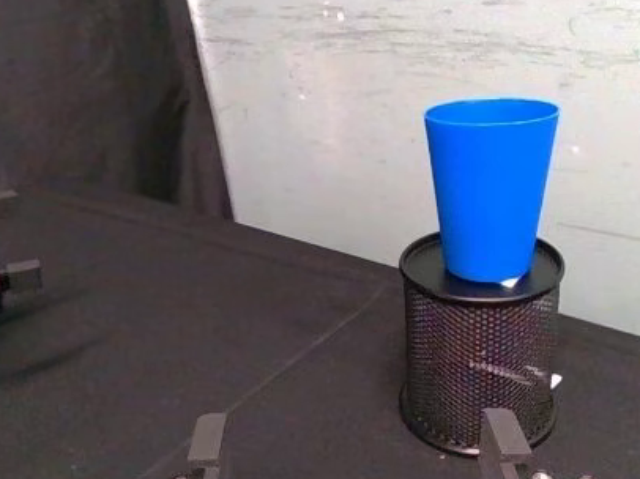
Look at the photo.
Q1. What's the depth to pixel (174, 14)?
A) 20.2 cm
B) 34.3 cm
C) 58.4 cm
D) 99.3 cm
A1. D

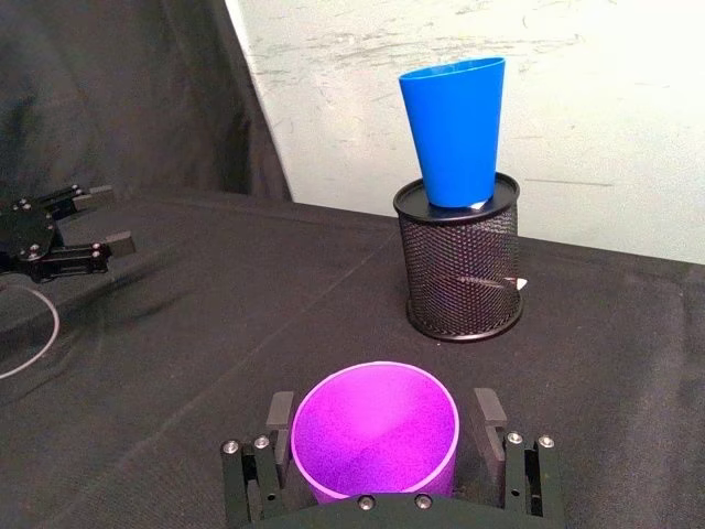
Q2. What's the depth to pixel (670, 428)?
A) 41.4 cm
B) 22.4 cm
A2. B

